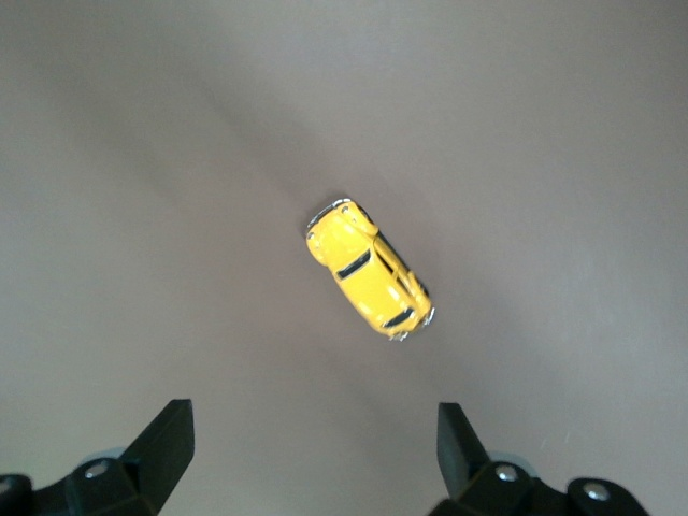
In this image, which is closer: point [325, 440] or point [593, 176]? Point [593, 176].
